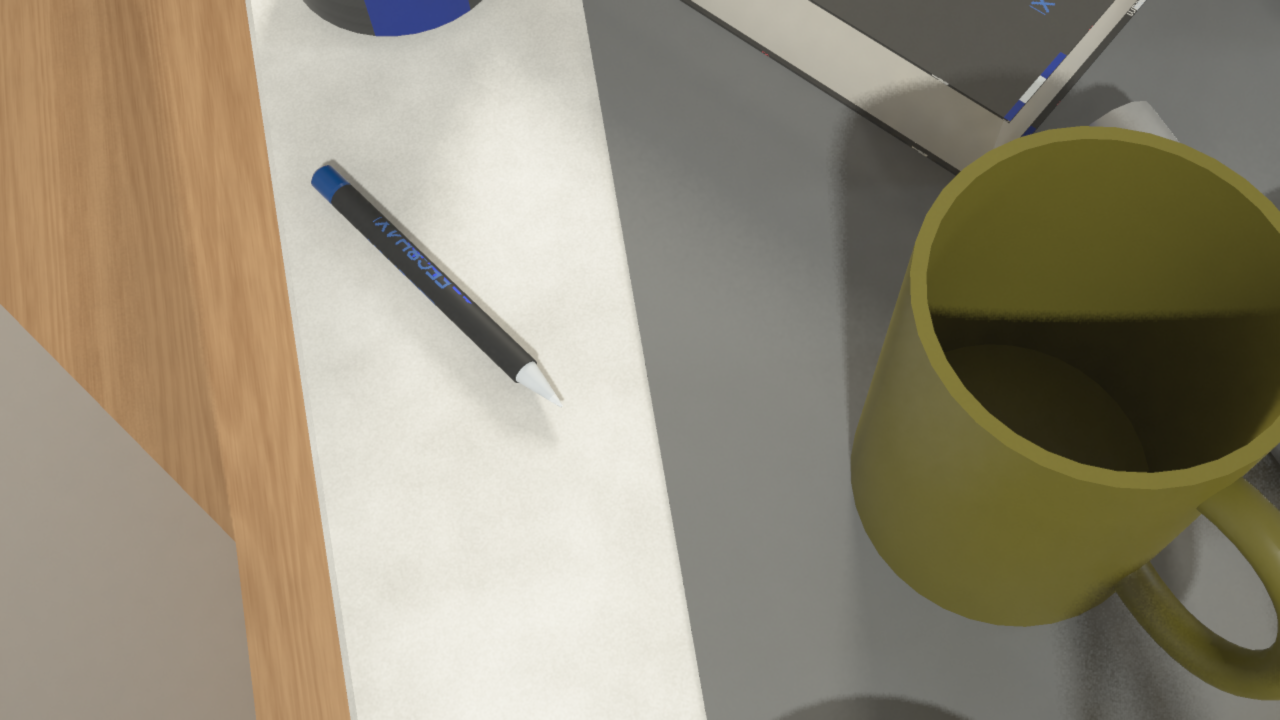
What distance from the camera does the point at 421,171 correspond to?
0.375 metres

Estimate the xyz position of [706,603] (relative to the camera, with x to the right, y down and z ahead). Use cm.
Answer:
(1.6, 5.8, 31.8)

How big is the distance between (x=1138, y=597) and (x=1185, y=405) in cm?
4.5

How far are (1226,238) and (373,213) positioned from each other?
212mm

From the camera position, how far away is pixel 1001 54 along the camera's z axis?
34.4cm

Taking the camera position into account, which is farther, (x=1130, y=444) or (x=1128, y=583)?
(x=1130, y=444)

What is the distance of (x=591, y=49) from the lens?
39.0 centimetres

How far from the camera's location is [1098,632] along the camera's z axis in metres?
0.313

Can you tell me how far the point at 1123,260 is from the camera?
29.2 centimetres

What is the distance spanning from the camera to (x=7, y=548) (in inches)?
29.19

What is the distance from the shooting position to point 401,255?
35.5 centimetres

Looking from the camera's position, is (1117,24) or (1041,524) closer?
(1041,524)

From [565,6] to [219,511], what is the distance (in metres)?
0.968

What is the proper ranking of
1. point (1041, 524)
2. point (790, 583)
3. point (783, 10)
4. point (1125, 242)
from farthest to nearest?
point (783, 10), point (790, 583), point (1125, 242), point (1041, 524)

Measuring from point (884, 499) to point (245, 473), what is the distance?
3.501 ft

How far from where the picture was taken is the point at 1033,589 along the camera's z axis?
0.937 feet

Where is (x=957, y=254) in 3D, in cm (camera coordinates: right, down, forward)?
(6.8, -2.3, 28.6)
